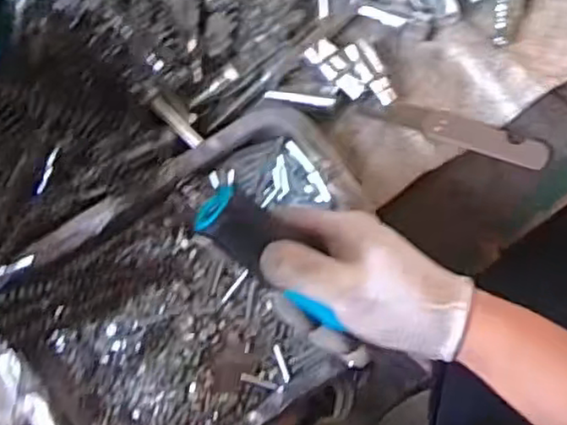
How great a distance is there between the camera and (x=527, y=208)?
0.458m

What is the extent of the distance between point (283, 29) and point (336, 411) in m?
0.635

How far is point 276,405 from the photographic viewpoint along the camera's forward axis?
17.69 inches

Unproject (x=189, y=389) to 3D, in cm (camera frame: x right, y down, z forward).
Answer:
(-6.2, 12.0, 47.6)

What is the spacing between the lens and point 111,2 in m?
0.473

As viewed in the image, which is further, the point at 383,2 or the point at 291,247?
the point at 383,2

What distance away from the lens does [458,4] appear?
1.535 feet

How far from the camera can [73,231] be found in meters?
0.484

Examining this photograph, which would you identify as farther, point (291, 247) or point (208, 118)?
point (208, 118)

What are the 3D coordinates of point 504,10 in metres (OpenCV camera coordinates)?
(0.157, -0.144, 0.460)

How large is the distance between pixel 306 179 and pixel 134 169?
0.389 ft

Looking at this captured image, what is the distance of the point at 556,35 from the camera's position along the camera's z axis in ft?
1.540

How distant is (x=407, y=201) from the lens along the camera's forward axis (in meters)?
0.473

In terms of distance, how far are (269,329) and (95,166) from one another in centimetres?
16.6

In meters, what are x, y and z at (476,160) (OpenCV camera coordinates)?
(0.137, -0.037, 0.464)

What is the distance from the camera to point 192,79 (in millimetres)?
502

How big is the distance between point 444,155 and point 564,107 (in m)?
0.093

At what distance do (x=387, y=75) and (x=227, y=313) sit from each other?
0.204 meters

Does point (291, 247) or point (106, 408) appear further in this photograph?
point (106, 408)

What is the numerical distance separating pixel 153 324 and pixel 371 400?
60.5 centimetres

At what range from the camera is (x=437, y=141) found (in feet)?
1.547
